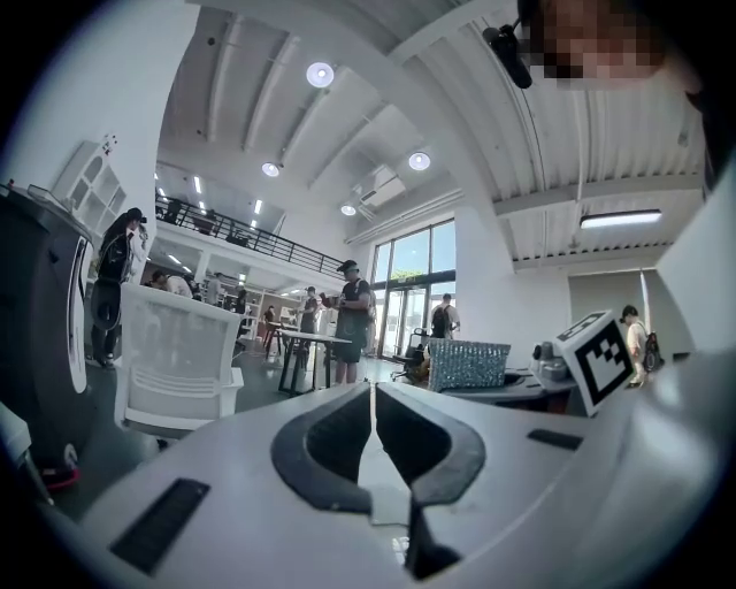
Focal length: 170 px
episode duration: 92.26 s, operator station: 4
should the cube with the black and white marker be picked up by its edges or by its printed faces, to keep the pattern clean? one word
Edges

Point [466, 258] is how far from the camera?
The camera is 3.5 m from point [466, 258].

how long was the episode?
The episode lasted 92.26 s.

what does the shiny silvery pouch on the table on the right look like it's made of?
It looks like metallic foil bubble wrap.

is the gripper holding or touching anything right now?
Nothing that I can see

